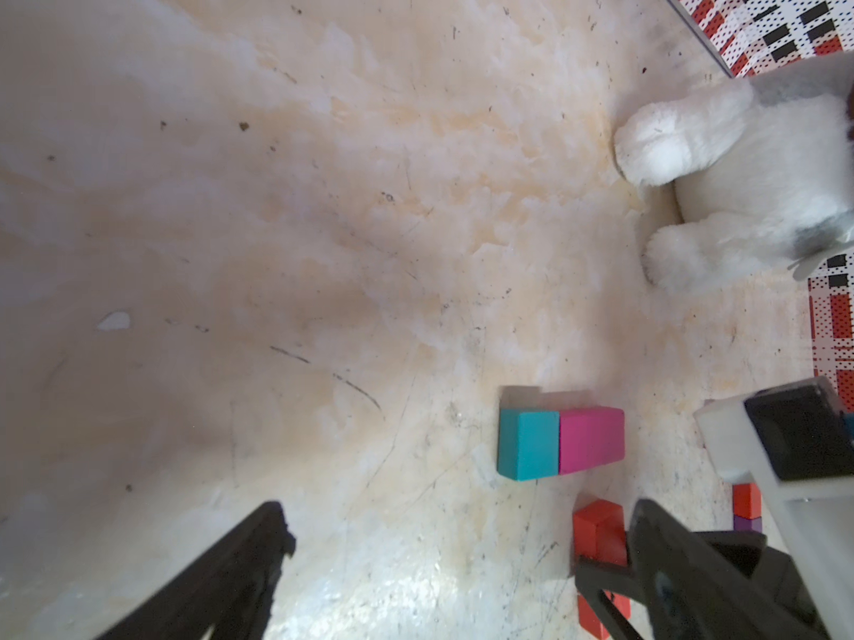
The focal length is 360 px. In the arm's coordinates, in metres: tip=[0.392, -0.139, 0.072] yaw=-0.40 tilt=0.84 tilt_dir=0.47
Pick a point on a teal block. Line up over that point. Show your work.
Teal block: at (530, 430)
Spot straight below the gripper: (368, 470)
Error right in the image ≈ 0.075 m
Error up in the image ≈ 0.010 m
Image right, in the arm's axes = (cos(yaw), sin(yaw)) = (cos(-0.40), sin(-0.40)) = (0.921, -0.389)
Image up, in the arm's axes = (-sin(yaw), cos(yaw)) = (0.389, 0.921)
Move = error right × image right + error up × image up = 0.075 × (0.921, -0.389) + 0.010 × (0.389, 0.921) = (0.073, -0.020) m
Goal = tip + move = (0.392, -0.139) + (0.073, -0.020) = (0.465, -0.159) m
Distance to move = √(0.073² + (-0.020)²) = 0.076 m
Already lined up (within 0.02 m)? 0.076 ≥ 0.02, so no
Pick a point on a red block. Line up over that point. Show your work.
Red block: at (601, 543)
Spot straight below the gripper: (368, 470)
Error right in the image ≈ 0.134 m
Error up in the image ≈ -0.054 m
Image right, in the arm's axes = (cos(yaw), sin(yaw)) = (cos(-0.40), sin(-0.40)) = (0.921, -0.389)
Image up, in the arm's axes = (-sin(yaw), cos(yaw)) = (0.389, 0.921)
Move = error right × image right + error up × image up = 0.134 × (0.921, -0.389) + (-0.054) × (0.389, 0.921) = (0.102, -0.102) m
Goal = tip + move = (0.392, -0.139) + (0.102, -0.102) = (0.494, -0.241) m
Distance to move = √(0.102² + (-0.102)²) = 0.144 m
Already lined up (within 0.02 m)? 0.144 ≥ 0.02, so no
